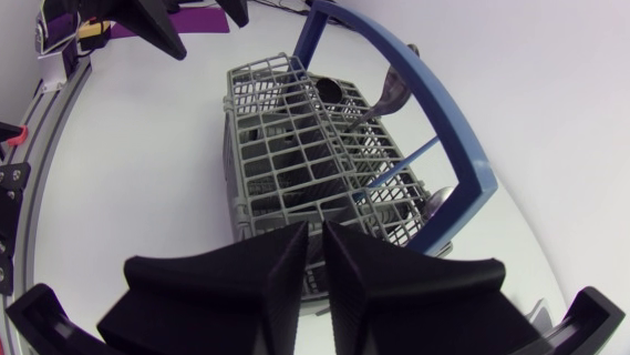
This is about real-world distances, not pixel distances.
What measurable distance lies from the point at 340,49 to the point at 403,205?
0.639 meters

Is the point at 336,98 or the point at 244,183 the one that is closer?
the point at 244,183

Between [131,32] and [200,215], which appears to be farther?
[131,32]

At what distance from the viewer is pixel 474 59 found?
1.761 ft

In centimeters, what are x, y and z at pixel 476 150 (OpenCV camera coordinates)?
(6.4, -1.0, 8.4)

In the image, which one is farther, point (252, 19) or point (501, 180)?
point (252, 19)

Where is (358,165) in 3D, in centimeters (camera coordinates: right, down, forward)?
(3.4, -0.9, 19.7)

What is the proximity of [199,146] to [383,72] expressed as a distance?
22.59 inches

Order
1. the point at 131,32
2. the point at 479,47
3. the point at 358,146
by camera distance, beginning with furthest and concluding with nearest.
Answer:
1. the point at 479,47
2. the point at 131,32
3. the point at 358,146

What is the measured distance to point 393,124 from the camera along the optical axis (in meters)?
0.494

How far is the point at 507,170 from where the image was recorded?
512 millimetres

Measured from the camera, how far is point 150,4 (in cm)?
10.1

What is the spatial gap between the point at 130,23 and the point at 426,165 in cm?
47.7

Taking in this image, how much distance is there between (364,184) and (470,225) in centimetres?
30.7

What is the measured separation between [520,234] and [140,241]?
671mm

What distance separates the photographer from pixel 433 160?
46.3 centimetres

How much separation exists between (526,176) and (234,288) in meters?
0.686

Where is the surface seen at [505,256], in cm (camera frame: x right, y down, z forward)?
(35.3, 15.6, 35.6)

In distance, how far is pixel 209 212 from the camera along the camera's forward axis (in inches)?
10.17

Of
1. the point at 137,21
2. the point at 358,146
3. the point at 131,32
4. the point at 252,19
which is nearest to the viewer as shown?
the point at 137,21

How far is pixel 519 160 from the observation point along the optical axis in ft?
1.565

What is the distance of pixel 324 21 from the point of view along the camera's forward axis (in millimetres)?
202

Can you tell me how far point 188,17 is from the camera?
559 millimetres
